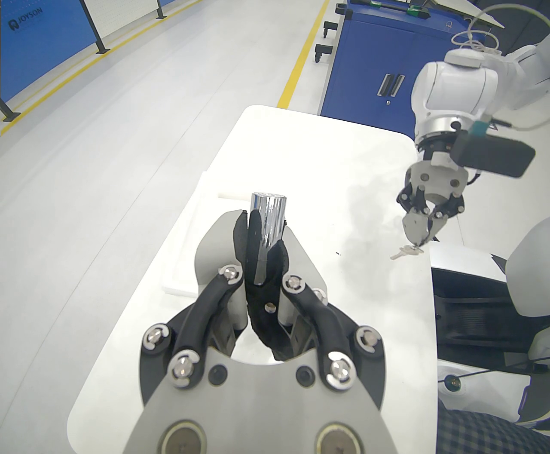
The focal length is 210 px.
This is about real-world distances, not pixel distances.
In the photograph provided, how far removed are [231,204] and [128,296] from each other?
0.882 metres

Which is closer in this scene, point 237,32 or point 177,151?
point 177,151

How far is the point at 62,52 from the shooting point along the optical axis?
6.619ft

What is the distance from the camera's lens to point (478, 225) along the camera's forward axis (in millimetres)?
1234

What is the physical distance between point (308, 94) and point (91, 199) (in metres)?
2.006

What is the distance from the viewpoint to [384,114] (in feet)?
3.758

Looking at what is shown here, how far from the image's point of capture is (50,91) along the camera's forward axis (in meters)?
1.977

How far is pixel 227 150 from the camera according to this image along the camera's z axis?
629 millimetres

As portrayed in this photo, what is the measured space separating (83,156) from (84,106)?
769mm

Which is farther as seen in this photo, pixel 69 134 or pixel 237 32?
pixel 237 32

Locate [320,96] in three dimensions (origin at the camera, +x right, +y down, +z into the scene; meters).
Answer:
(0.549, -1.286, 1.924)

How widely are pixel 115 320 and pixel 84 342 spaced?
160mm

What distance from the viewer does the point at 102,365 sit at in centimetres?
34.0

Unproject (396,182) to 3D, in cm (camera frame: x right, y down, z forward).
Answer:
(38.2, -13.8, 57.9)

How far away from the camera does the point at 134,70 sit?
215.8 centimetres

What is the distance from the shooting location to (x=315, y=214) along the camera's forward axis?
0.520 meters

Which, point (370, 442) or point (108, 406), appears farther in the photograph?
point (108, 406)
